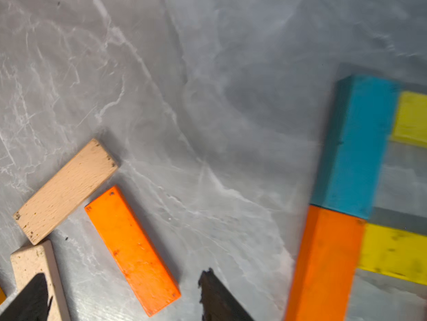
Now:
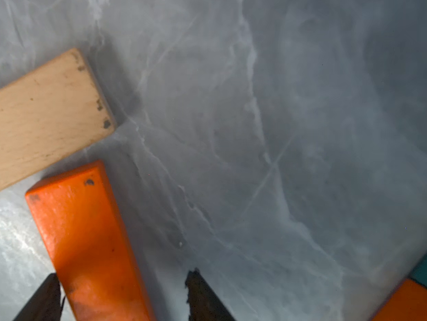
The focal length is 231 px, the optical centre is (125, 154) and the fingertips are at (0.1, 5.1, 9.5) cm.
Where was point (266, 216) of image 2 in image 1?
[210, 190]
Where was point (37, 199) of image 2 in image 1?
[90, 208]
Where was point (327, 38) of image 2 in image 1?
[206, 97]
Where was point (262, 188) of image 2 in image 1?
[202, 175]
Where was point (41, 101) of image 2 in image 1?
[84, 163]
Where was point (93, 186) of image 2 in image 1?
[115, 195]
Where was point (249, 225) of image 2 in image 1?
[203, 198]
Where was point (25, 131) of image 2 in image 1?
[79, 178]
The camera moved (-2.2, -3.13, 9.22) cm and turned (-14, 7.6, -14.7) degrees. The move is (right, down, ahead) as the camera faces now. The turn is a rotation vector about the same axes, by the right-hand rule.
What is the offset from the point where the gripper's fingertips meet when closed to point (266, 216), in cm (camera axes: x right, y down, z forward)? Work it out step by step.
Match in image 1: (210, 190)
Lens distortion: small
Corrected for the turn = (210, 190) rotated by (14, -7.6, 14.7) degrees = (172, 149)
Shift in x = 172 - 266 = -94 px
Pixels from centre = 172 - 125 = 47 px
Depth = (focal length * move right - pixels from centre * move ahead) / shift = (231 * (-2.2) - 47 * 9.22) / (-94) = (-508.2 - 433.34) / (-94) = -941.54 / (-94) = 10.0 cm
Right of the camera ~ 6.2 cm
Down from the camera ~ 2.5 cm
Offset = (right, down, depth) - fingertips = (6.2, 2.5, 10.0) - (0.1, 5.1, 9.5) = (6.1, -2.6, 0.5) cm
Would the fingertips close on that exact spot? no
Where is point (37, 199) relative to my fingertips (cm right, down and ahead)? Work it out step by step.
Match in image 1: (90, 208)
Lens distortion: small
Corrected for the turn = (90, 208) rotated by (14, -7.6, 14.7) degrees = (54, 137)
Shift in y = 137 - 199 = -62 px
Pixels from centre = 137 - 154 = -17 px
Depth = (focal length * move down - pixels from centre * move ahead) / shift = (231 * (-3.13) - (-17) * 9.22) / (-62) = (-723.03 - (-156.74)) / (-62) = -566.29 / (-62) = 9.1 cm
Right of the camera ~ -3.5 cm
Down from the camera ~ 1.6 cm
Offset = (right, down, depth) - fingertips = (-3.5, 1.6, 9.1) - (0.1, 5.1, 9.5) = (-3.6, -3.5, -0.4) cm
Would the fingertips close on that exact spot? no
